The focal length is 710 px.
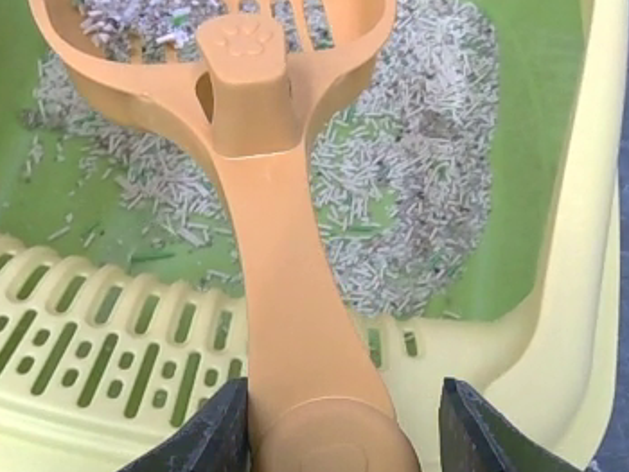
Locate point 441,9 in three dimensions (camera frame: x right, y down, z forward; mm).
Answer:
(75, -132, 423)

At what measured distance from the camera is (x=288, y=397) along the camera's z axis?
0.424 feet

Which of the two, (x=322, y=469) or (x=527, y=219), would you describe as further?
(x=527, y=219)

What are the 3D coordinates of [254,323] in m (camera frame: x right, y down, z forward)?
(-0.012, 0.018, 0.139)

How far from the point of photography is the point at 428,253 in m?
0.342

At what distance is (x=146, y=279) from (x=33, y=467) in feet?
0.227

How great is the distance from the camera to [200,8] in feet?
0.759

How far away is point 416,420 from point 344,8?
134mm

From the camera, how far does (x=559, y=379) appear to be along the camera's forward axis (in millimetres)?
208

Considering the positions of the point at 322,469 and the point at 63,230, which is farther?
the point at 63,230

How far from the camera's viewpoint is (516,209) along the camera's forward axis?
0.340 metres

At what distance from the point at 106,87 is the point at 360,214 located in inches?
7.38

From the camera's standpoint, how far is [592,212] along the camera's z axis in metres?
0.230

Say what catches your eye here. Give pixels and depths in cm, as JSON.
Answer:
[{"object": "orange scoop", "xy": [281, 241], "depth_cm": 15.1}, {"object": "litter box", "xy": [604, 151], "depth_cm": 23.5}]

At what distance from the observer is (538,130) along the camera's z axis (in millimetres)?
349

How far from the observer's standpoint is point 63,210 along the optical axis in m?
0.332

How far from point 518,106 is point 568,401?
20.9 cm

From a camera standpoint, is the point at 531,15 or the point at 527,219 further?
the point at 531,15
